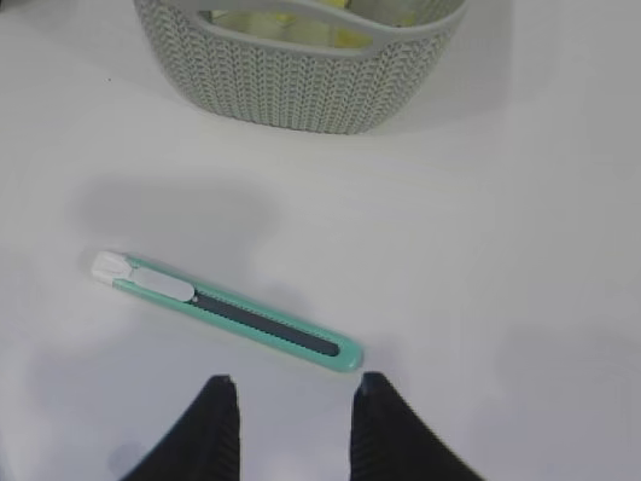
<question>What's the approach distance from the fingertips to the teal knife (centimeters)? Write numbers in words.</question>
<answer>fourteen centimetres</answer>
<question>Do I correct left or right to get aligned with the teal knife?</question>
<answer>left</answer>
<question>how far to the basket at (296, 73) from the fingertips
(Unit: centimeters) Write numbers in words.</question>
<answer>seventeen centimetres</answer>
